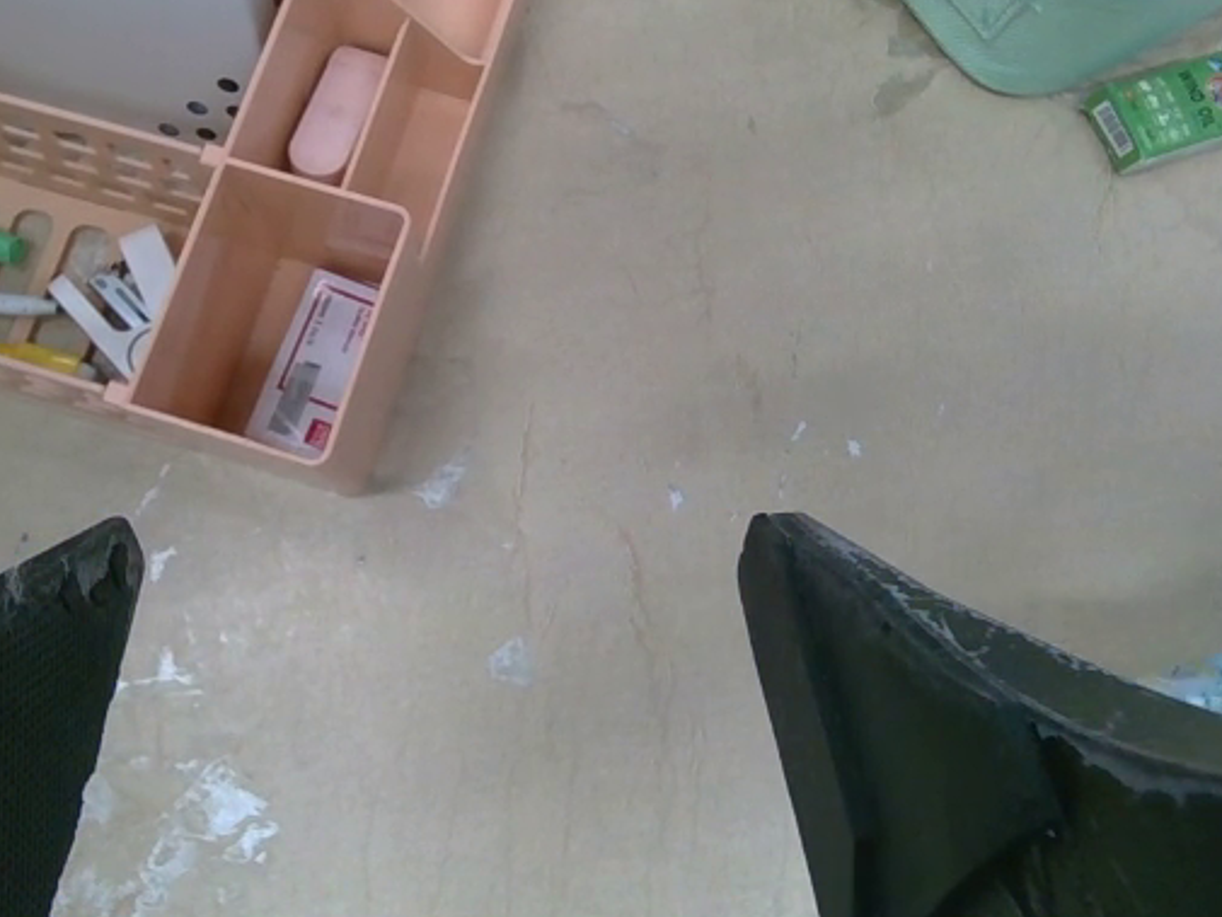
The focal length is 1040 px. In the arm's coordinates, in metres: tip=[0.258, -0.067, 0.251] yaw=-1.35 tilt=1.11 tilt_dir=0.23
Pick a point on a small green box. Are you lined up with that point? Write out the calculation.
Small green box: pixel (1165, 112)
Spot straight below the gripper: (487, 612)
Offset right in the picture ≈ 0.266 m
Offset up in the picture ≈ 0.193 m
Picture right, in the arm's axes = (cos(yaw), sin(yaw)) = (cos(-1.35), sin(-1.35)) = (0.219, -0.976)
Picture up, in the arm's axes = (-sin(yaw), cos(yaw)) = (0.976, 0.219)
Move = offset right * picture right + offset up * picture up = 0.266 * (0.219, -0.976) + 0.193 * (0.976, 0.219) = (0.247, -0.217) m
New position = tip + move = (0.258, -0.067) + (0.247, -0.217) = (0.505, -0.284) m
Distance to move = sqrt(0.247^2 + (-0.217)^2) = 0.329 m
Lined up (within 0.02 m)? 0.329 >= 0.02, so no
